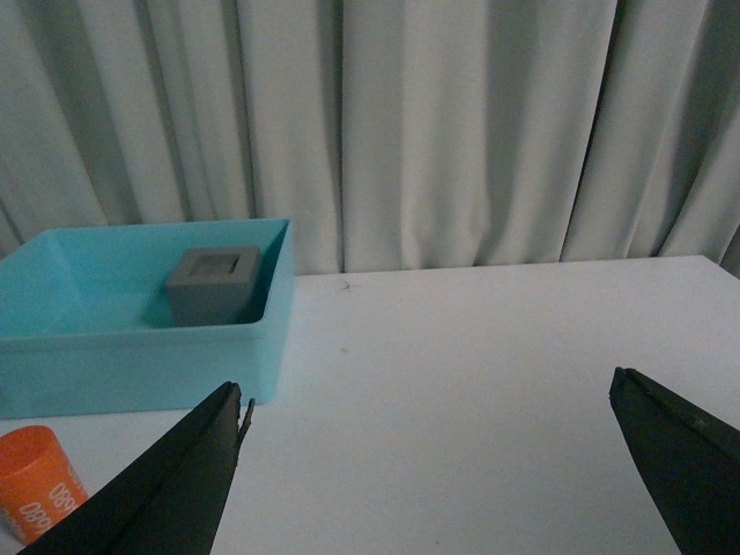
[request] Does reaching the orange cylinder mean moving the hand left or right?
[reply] left
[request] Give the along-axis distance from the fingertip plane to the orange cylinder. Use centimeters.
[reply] 12.5
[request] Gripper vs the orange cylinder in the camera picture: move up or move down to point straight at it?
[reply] down
